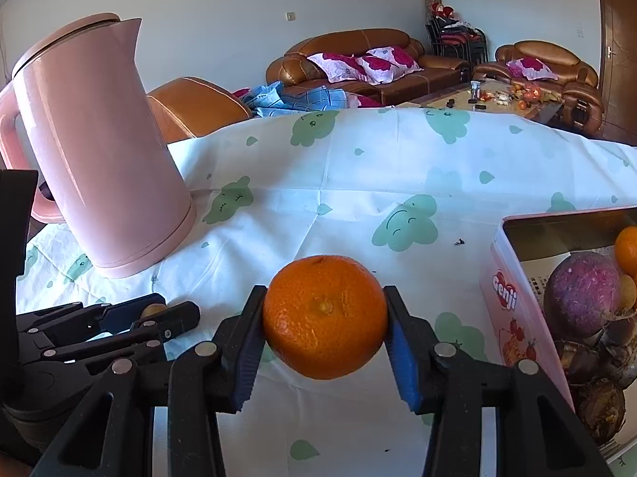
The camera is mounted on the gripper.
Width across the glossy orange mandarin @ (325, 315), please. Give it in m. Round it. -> 0.04 metres
